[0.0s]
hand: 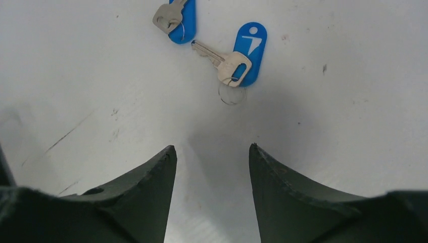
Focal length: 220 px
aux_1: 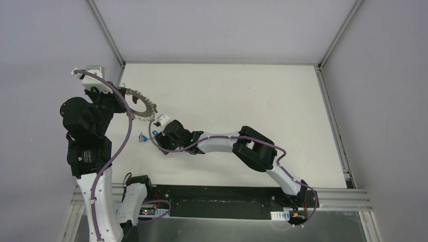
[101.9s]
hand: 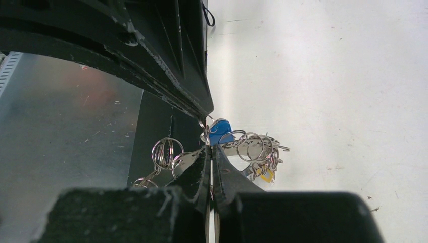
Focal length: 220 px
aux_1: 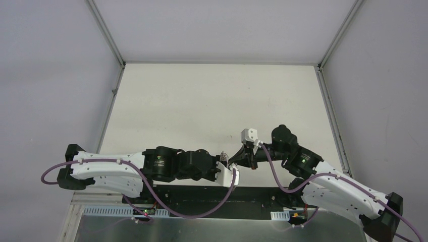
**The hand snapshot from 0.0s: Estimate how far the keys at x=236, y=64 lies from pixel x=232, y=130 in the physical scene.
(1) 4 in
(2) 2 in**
(2) 2 in

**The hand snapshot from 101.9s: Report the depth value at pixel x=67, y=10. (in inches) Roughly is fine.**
3 in.

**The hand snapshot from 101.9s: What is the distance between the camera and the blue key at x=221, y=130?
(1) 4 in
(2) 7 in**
(2) 7 in

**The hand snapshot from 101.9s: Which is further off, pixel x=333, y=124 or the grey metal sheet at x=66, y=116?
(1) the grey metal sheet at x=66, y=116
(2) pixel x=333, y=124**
(1) the grey metal sheet at x=66, y=116

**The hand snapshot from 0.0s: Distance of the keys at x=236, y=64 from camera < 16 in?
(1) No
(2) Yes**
(2) Yes

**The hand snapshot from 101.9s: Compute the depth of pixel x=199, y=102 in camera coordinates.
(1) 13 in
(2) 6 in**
(2) 6 in

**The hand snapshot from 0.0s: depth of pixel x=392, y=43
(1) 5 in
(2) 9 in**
(1) 5 in

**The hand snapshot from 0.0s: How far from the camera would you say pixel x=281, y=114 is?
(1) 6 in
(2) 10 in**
(1) 6 in

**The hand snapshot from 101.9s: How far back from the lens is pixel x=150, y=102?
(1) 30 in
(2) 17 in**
(2) 17 in

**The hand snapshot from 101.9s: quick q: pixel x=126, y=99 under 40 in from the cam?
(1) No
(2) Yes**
(2) Yes

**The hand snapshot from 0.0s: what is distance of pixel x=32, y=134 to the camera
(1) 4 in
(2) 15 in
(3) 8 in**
(3) 8 in

